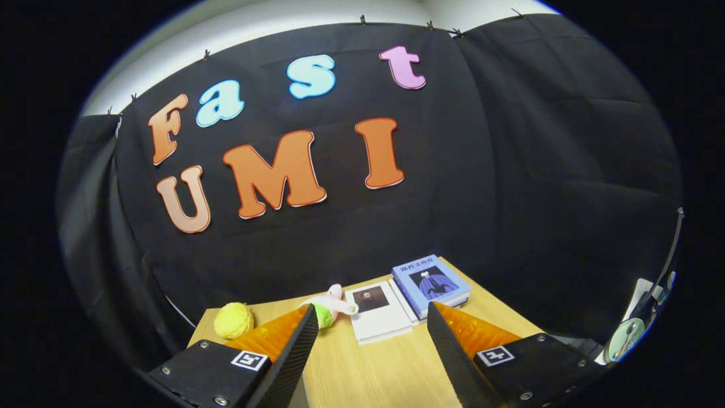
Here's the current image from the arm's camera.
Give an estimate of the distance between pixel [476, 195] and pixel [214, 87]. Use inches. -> 51.9 in
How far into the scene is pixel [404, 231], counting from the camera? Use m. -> 0.885 m
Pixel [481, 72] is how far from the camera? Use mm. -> 754 mm
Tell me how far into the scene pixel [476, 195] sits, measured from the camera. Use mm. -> 912 mm
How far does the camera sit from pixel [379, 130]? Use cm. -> 79.6 cm
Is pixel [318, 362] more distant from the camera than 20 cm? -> Yes
